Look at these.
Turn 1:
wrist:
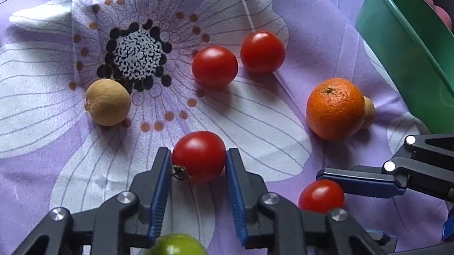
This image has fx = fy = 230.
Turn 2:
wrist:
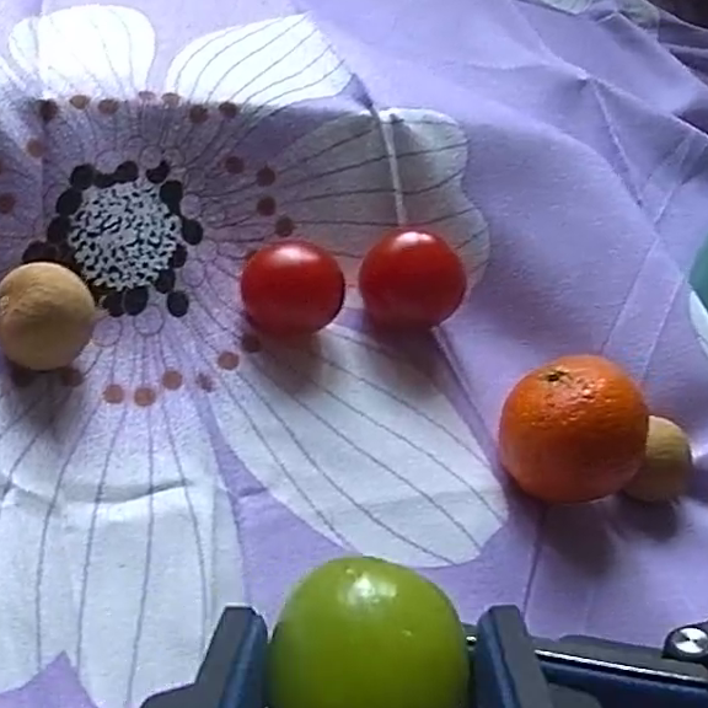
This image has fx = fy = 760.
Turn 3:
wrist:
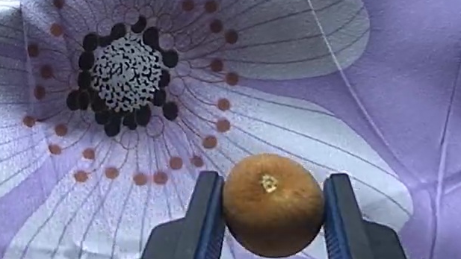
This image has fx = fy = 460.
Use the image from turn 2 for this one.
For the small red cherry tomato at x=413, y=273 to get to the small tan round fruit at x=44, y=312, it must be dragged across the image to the left.
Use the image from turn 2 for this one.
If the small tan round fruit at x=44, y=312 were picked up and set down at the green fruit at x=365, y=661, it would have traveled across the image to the right.
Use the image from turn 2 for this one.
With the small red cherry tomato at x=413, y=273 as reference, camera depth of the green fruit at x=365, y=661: closer.
